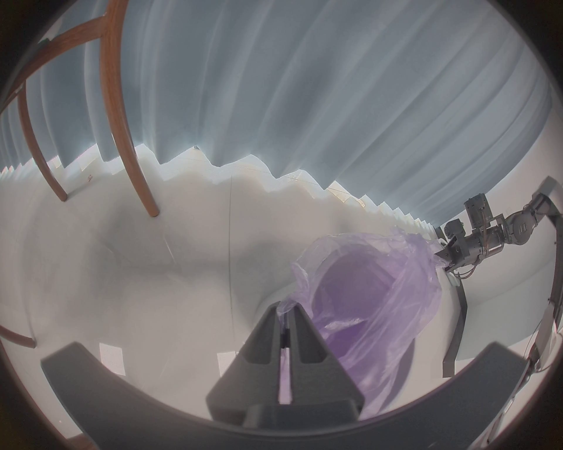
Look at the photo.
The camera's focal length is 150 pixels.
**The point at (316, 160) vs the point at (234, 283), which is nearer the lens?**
point at (234, 283)

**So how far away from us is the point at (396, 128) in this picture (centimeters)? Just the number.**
40.7

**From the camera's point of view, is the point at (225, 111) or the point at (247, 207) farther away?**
point at (247, 207)

